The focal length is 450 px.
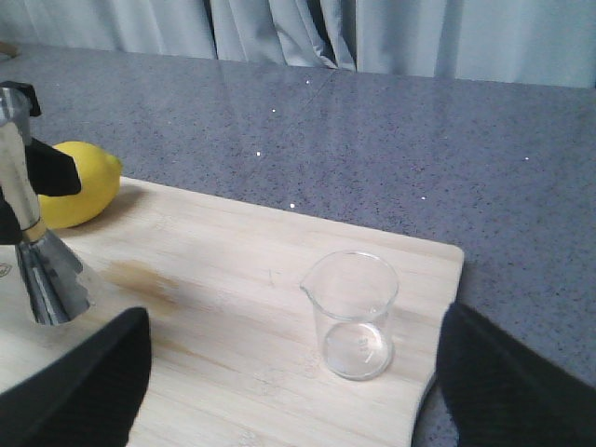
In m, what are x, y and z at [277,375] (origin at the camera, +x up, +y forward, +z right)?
(-0.099, 0.279, -0.014)

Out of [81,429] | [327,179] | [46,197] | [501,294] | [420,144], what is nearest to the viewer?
[81,429]

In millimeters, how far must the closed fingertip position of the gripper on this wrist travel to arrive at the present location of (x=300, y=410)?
164

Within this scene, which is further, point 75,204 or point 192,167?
point 192,167

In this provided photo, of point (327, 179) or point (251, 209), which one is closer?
point (251, 209)

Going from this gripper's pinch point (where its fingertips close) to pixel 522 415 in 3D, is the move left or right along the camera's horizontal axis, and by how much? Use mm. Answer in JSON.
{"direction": "right", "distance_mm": 38}

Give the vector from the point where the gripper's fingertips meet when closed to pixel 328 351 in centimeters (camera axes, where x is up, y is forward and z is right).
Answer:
(-5.0, 15.3, 1.5)

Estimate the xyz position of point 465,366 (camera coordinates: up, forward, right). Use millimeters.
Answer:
(-34, 102, 36)

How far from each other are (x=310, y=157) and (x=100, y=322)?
10.52 inches

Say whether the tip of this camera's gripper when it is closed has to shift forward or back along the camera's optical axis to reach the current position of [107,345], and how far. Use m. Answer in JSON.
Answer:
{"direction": "back", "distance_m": 0.026}

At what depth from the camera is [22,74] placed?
785 mm

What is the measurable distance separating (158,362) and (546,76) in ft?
1.782

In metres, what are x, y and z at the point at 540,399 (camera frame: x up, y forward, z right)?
(-0.030, 0.075, 0.039)

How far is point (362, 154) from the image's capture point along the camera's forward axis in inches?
19.37

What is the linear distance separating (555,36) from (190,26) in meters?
0.513

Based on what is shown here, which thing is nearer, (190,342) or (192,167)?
(190,342)

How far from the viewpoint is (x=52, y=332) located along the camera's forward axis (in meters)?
0.323

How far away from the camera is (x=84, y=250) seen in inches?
15.24

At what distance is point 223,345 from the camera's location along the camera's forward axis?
11.81 inches

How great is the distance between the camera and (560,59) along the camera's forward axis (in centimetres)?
54.6

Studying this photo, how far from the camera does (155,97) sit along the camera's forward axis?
0.659m

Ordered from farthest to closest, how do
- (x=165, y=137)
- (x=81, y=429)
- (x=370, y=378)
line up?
(x=165, y=137) > (x=370, y=378) > (x=81, y=429)

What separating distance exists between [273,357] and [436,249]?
0.148m

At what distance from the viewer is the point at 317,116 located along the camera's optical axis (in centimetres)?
56.5

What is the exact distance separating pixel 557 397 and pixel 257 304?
0.261m

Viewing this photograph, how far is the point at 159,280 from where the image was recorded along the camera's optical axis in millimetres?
350
